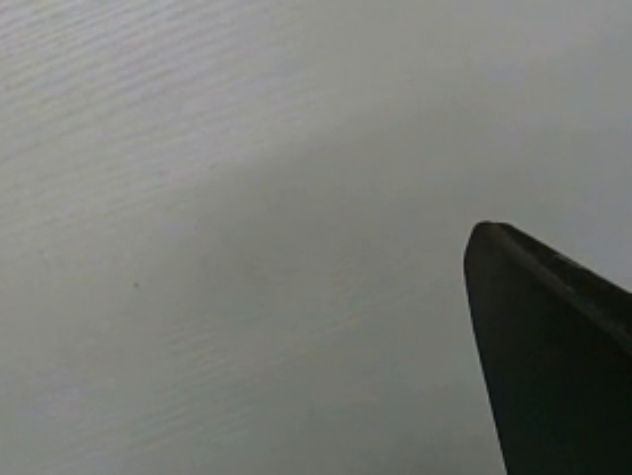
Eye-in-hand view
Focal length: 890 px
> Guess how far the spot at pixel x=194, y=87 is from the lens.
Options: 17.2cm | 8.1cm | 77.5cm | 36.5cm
36.5cm
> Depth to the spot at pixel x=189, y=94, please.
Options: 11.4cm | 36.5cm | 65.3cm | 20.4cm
36.5cm
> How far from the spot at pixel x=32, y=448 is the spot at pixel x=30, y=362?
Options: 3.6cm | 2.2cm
3.6cm
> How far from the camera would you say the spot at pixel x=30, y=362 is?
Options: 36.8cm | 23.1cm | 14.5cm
36.8cm
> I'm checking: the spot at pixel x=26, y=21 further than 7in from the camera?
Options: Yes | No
Yes
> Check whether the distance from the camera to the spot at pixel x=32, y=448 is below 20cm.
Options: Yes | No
No
